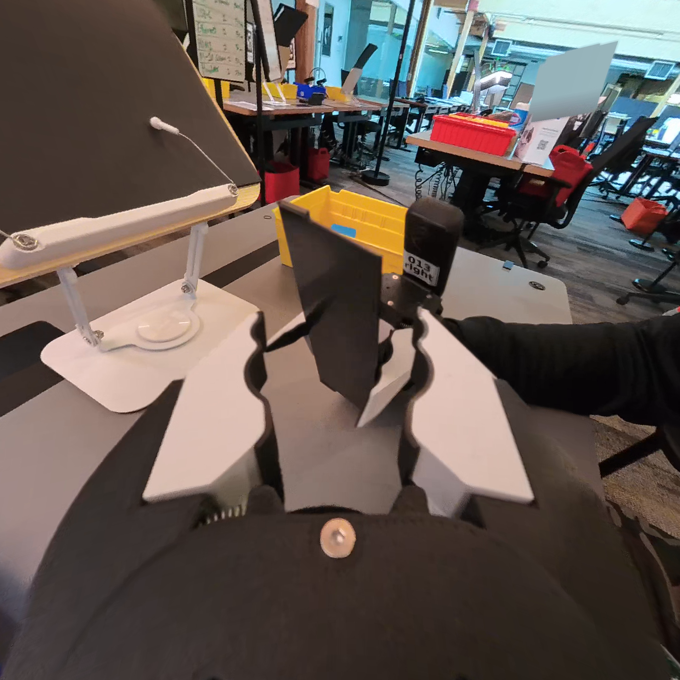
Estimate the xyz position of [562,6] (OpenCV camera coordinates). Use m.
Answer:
(3.659, -5.466, 4.682)

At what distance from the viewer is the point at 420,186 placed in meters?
3.219

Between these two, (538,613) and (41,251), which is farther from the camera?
(41,251)

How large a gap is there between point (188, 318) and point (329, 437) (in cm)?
25.8

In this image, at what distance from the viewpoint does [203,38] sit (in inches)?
36.59

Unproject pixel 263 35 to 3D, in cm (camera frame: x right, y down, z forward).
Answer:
(-29.7, -117.8, 110.4)

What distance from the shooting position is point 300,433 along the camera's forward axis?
0.311 metres

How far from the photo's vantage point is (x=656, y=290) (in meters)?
2.331

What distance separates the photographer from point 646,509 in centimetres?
103.7

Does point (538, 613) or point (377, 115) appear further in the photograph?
point (377, 115)

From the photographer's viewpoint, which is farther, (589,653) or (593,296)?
(593,296)

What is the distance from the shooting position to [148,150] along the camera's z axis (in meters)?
0.281

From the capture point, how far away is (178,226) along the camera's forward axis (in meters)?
0.292

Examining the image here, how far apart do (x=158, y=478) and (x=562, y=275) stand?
3034mm

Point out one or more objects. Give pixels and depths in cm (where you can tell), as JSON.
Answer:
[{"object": "yellow bin", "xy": [367, 220], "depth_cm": 62.8}, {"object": "flat black panel", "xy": [331, 295], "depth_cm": 18.3}, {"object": "white stand", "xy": [147, 330], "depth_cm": 37.2}, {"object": "tilted dark board", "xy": [92, 111], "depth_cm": 25.3}, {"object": "grey table", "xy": [92, 460]}]

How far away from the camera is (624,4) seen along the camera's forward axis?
4406 millimetres

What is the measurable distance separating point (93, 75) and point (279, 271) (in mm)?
321

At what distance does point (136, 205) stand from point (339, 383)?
0.248 meters
